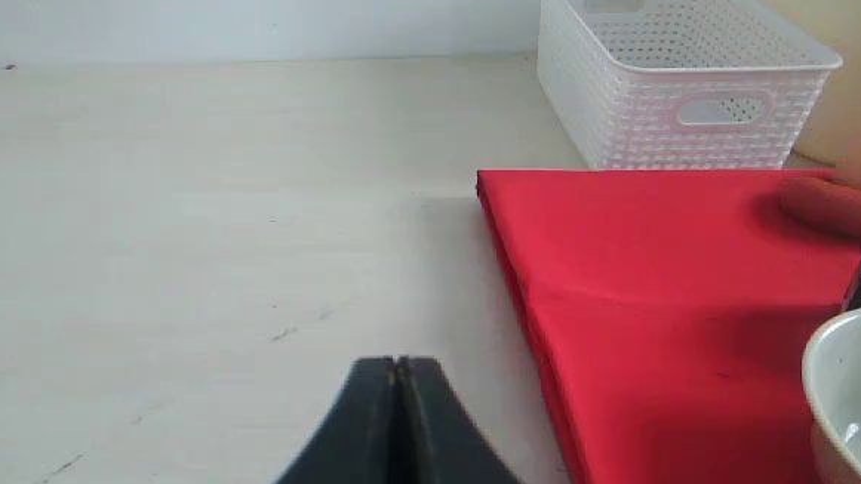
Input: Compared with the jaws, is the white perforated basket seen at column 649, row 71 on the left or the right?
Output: Right.
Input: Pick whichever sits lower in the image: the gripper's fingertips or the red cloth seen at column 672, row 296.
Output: The gripper's fingertips.
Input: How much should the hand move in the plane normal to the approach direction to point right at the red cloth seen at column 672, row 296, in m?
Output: 0.145 meters to the right / 0.105 meters down.
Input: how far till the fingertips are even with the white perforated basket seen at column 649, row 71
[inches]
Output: 13.5 inches.
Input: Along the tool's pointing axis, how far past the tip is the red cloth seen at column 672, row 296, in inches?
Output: 9.8 inches.
